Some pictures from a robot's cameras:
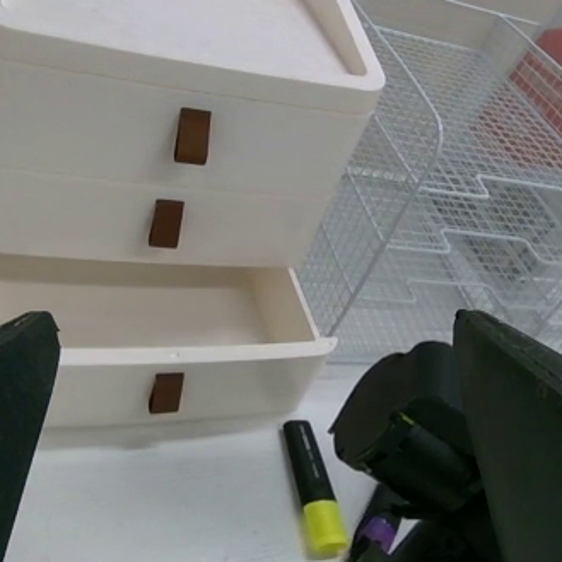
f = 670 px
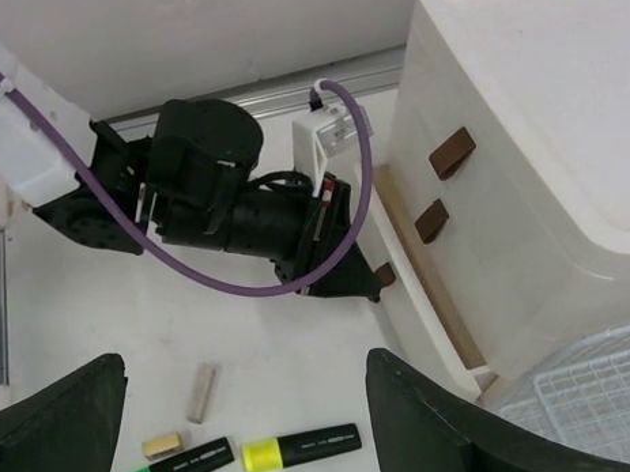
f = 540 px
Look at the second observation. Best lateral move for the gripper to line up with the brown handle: right.
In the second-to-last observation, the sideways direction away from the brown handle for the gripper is right.
